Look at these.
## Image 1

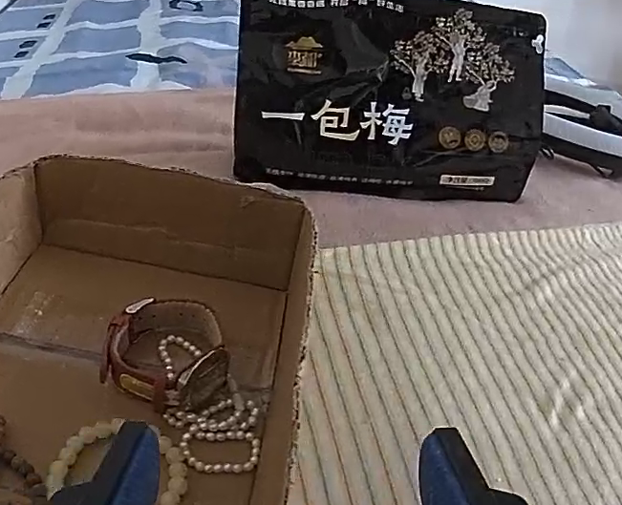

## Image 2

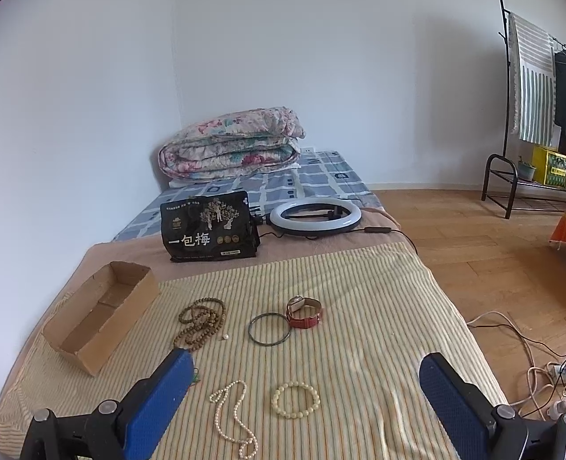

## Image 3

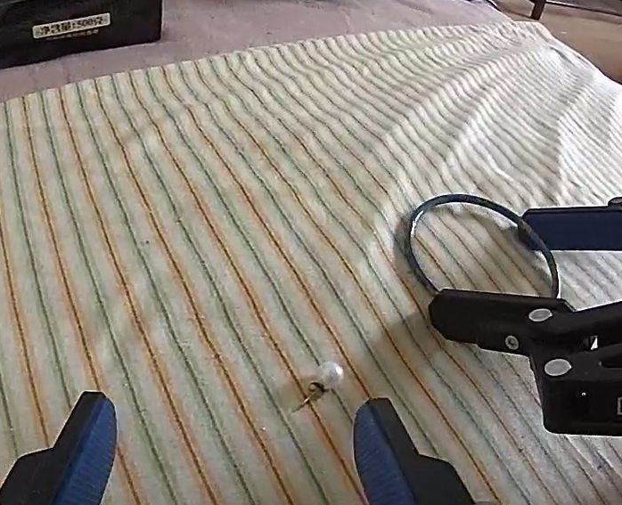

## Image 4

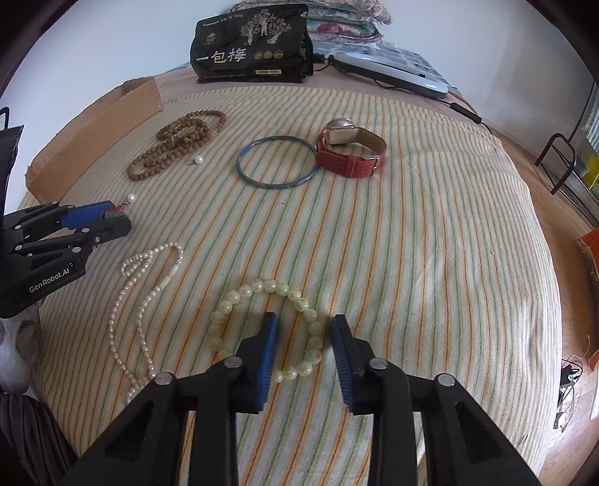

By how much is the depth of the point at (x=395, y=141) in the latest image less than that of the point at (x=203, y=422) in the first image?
4.5 cm
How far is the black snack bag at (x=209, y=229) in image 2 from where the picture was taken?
about 63.5 cm
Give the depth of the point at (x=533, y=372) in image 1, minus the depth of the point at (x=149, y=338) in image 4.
19.4 cm
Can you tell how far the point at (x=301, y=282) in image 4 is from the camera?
about 13.3 cm
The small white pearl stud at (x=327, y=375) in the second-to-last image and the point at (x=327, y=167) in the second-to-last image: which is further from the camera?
the point at (x=327, y=167) in the second-to-last image
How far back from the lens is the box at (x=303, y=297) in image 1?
about 25.4 cm
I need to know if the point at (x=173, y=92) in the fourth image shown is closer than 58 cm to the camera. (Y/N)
Y
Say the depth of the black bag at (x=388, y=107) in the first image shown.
about 42.4 cm
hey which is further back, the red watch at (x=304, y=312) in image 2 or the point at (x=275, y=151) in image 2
the point at (x=275, y=151) in image 2
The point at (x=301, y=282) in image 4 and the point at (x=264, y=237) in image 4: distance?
about 3.9 cm
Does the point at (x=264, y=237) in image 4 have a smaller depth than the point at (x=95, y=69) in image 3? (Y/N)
Y
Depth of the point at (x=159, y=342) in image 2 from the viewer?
about 41.8 cm
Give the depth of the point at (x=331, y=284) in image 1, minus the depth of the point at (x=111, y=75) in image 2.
-53.8 cm
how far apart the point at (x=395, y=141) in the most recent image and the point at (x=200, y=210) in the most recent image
about 19.9 cm
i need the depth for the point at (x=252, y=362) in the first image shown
about 28.5 cm
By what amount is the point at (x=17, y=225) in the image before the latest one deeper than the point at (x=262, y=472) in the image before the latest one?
about 4.3 cm
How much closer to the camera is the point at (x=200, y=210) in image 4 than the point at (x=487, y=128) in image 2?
143.8 cm
